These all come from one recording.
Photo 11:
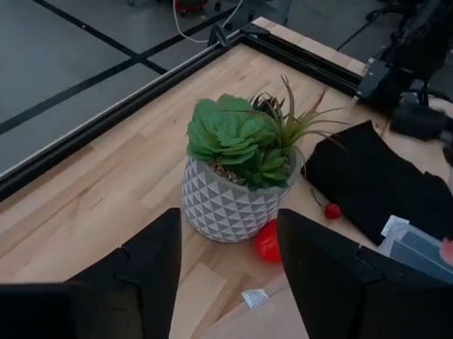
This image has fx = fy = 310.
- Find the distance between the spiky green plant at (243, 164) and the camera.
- approximately 33.1cm
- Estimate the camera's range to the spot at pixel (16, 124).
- approximately 154.6cm
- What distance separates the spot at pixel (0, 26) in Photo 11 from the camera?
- approximately 204.8cm
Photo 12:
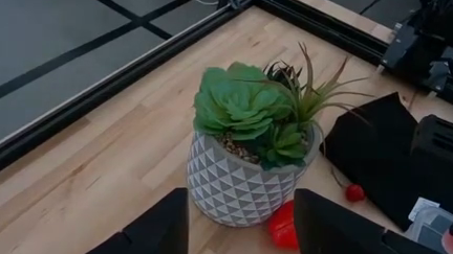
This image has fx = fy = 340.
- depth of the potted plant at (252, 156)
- approximately 33.5cm
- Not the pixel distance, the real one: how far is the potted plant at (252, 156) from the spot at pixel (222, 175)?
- approximately 3.5cm
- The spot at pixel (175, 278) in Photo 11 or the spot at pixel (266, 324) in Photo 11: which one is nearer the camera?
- the spot at pixel (175, 278) in Photo 11
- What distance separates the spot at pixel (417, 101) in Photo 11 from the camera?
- approximately 69.0cm
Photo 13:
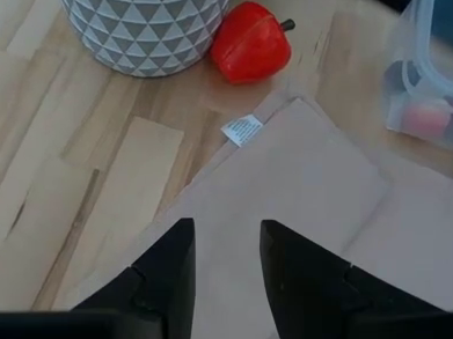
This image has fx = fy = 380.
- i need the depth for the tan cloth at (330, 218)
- approximately 28.2cm
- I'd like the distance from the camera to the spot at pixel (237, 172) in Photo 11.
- approximately 33.6cm
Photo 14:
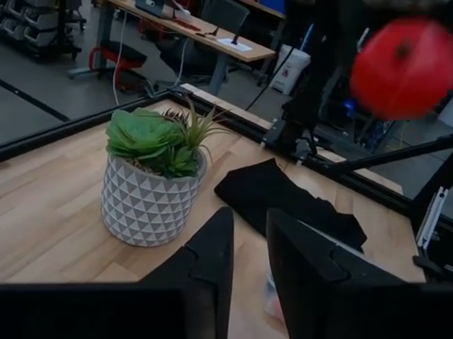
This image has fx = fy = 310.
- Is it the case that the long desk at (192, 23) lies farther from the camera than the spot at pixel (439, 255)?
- yes
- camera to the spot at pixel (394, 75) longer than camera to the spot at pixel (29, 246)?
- no
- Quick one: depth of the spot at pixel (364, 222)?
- approximately 69.0cm
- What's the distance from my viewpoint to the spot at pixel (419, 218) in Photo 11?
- approximately 49.9cm
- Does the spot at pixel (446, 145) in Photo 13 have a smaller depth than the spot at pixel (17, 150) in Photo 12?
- yes
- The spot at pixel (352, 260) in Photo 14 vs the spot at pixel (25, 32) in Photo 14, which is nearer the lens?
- the spot at pixel (352, 260) in Photo 14
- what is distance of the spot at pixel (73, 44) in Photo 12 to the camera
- approximately 193.6cm
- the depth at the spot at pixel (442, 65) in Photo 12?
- approximately 68.8cm
